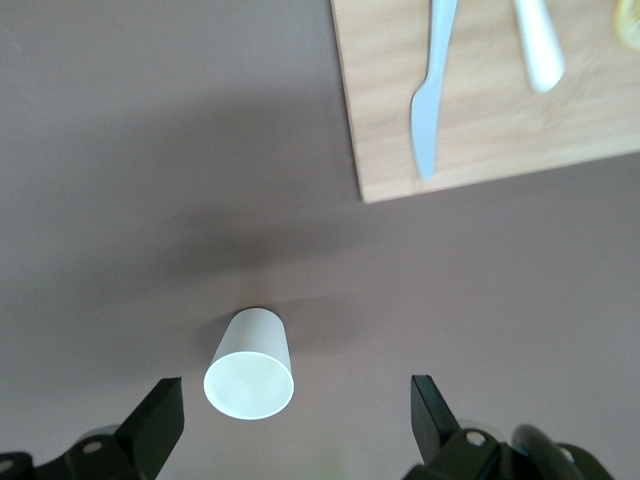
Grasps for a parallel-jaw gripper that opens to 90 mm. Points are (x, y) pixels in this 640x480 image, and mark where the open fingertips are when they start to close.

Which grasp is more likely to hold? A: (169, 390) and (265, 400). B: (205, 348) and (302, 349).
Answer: B

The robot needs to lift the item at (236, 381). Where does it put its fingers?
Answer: [[204, 352], [301, 362]]

